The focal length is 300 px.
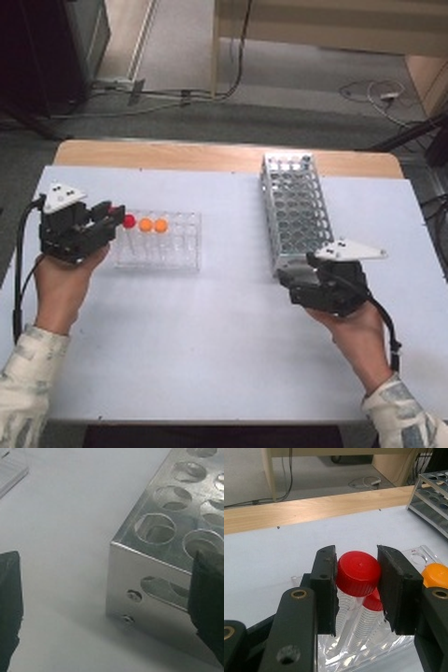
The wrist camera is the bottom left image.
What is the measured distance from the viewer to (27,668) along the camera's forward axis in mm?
174

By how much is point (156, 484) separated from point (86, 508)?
100mm

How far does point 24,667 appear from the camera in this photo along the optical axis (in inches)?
6.88

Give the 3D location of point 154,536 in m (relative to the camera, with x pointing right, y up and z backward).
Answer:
(0.020, 0.011, -0.144)

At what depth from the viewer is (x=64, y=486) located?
271mm

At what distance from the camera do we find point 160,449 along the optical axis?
12.02 inches

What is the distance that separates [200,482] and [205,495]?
0.035 ft

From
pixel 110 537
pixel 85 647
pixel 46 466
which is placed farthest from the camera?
pixel 46 466

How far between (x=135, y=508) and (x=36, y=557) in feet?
0.33

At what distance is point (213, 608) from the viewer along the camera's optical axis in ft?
0.29

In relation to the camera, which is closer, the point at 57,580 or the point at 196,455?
the point at 196,455

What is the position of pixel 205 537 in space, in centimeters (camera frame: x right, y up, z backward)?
(4.2, 1.0, -14.4)

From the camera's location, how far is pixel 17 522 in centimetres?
24.3

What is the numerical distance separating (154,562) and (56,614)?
8.9 centimetres

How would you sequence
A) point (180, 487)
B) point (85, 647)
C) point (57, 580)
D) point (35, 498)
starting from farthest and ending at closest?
point (35, 498) → point (57, 580) → point (85, 647) → point (180, 487)

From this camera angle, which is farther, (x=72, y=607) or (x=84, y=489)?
(x=84, y=489)

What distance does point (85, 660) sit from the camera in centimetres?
18.0

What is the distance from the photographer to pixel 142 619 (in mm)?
182

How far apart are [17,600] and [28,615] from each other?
0.355 ft

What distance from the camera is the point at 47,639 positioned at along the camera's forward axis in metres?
0.19

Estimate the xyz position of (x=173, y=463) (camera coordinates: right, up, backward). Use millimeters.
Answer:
(34, 53, -176)

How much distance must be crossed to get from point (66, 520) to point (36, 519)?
0.02 meters

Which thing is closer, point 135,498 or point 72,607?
point 72,607
